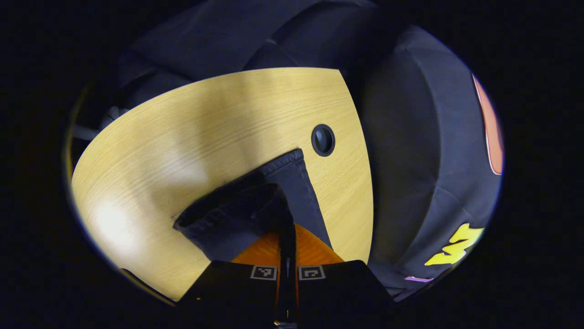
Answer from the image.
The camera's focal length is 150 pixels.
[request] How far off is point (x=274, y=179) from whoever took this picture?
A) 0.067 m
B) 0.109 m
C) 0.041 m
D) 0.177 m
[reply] D)
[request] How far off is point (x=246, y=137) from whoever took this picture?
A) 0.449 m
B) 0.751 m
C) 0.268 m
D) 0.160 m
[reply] D)
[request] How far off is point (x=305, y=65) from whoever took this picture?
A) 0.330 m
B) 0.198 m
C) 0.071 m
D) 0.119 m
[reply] A)
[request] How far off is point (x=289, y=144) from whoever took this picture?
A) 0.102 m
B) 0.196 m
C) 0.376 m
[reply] B)
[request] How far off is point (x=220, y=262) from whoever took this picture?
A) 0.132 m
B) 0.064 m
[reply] B)
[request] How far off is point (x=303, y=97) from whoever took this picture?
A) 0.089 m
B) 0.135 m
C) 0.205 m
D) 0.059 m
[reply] C)
